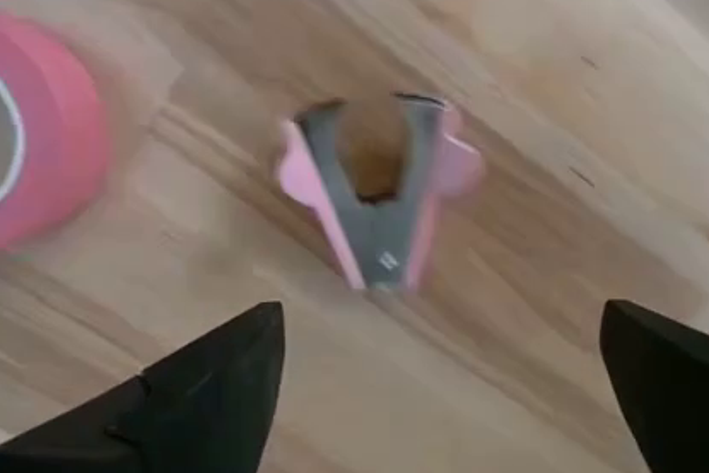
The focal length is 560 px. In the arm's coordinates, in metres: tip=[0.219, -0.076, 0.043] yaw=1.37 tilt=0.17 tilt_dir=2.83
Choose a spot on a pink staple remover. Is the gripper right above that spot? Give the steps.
Pink staple remover: pixel (380, 233)
Spot straight below the gripper: (432, 251)
Gap right in the picture ≈ -0.016 m
Gap up in the picture ≈ 0.007 m
Picture right, in the arm's axes = (cos(yaw), sin(yaw)) = (cos(1.37), sin(1.37)) = (0.199, 0.980)
Picture up, in the arm's axes = (-sin(yaw), cos(yaw)) = (-0.980, 0.199)
Move = gap right * picture right + gap up * picture up = -0.016 * (0.199, 0.980) + 0.007 * (-0.980, 0.199) = (-0.010, -0.014) m
Goal = tip + move = (0.219, -0.076) + (-0.010, -0.014) = (0.209, -0.090) m
Distance to move = sqrt((-0.010)^2 + (-0.014)^2) = 0.017 m
Lined up (within 0.02 m)? 0.017 < 0.02, so yes
